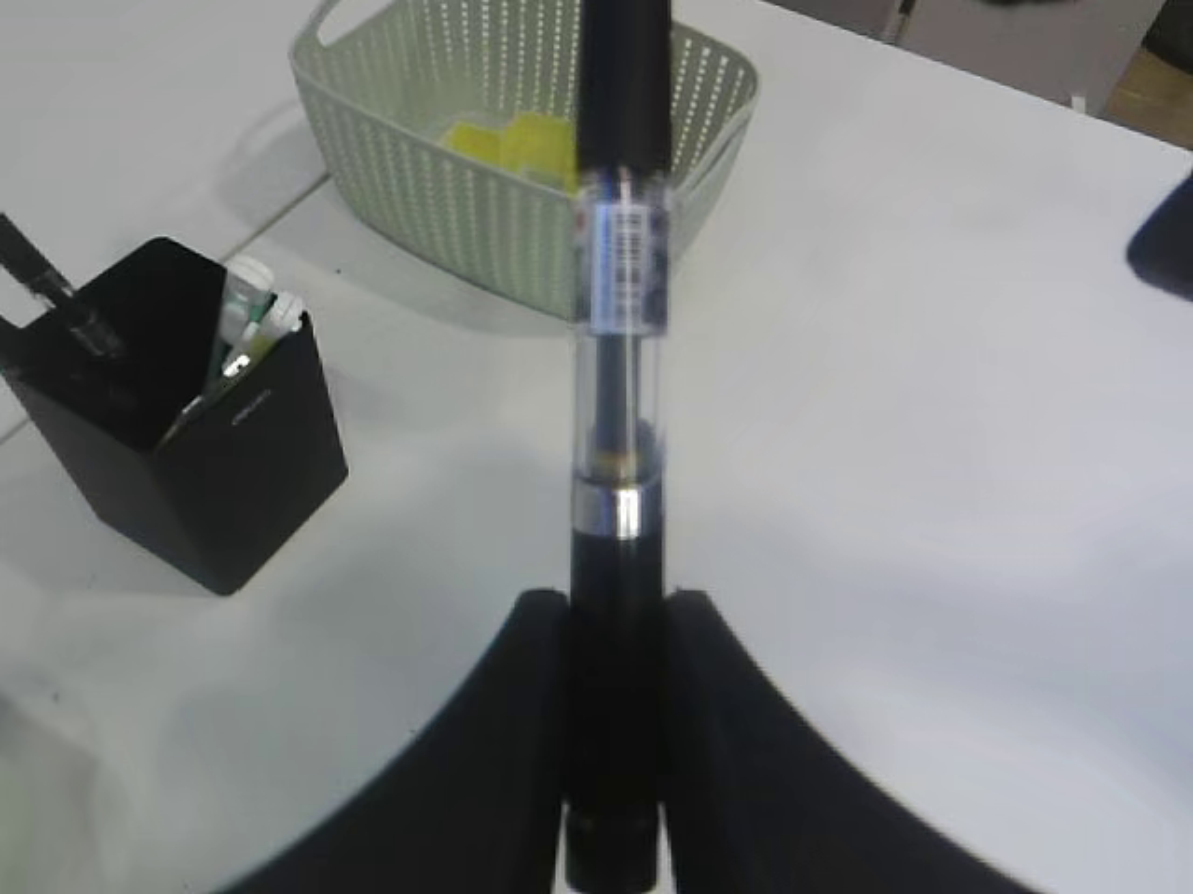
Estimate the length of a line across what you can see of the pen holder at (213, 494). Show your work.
True span: about 12.2 cm
Edge pixels: (102, 273), (288, 537)
Span in pixels = sqrt((288 - 102)^2 + (537 - 273)^2) = 323 px
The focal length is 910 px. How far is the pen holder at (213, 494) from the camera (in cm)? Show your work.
Distance from the camera = focal length * true span / span in pixels = 910 * 12.2 / 323 = 34.4 cm
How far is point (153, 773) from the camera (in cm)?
32.7
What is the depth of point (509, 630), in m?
0.11
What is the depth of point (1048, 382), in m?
0.47
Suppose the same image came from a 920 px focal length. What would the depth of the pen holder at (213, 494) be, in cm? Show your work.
Distance from the camera = focal length * true span / span in pixels = 920 * 12.2 / 323 = 34.7 cm
